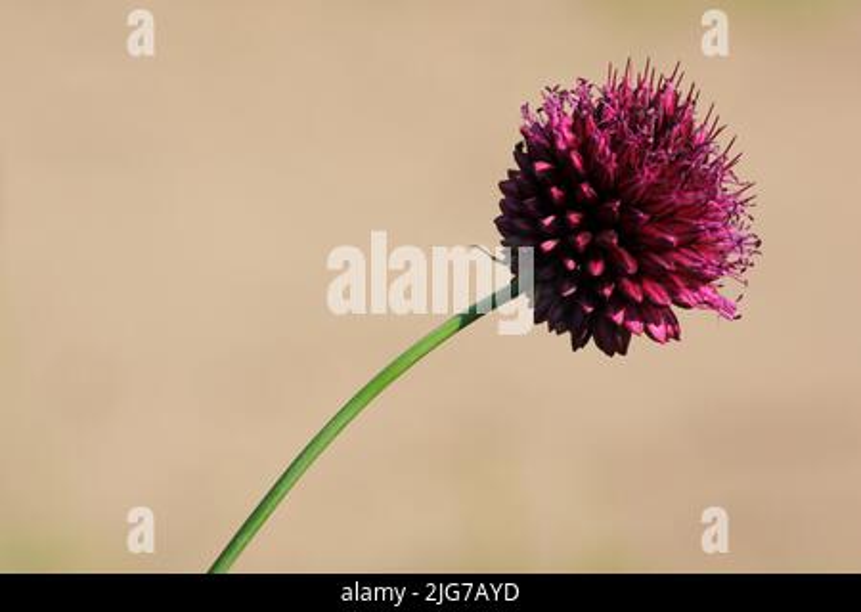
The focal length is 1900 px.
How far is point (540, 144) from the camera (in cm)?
21.6
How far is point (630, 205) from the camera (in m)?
0.214
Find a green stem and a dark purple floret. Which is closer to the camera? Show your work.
Green stem: pixel (347, 415), depth ≈ 19.0 cm
Dark purple floret: pixel (626, 211), depth ≈ 21.4 cm
Depths: 19.0 < 21.4
Closer to the camera: green stem
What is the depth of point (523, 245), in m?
0.214
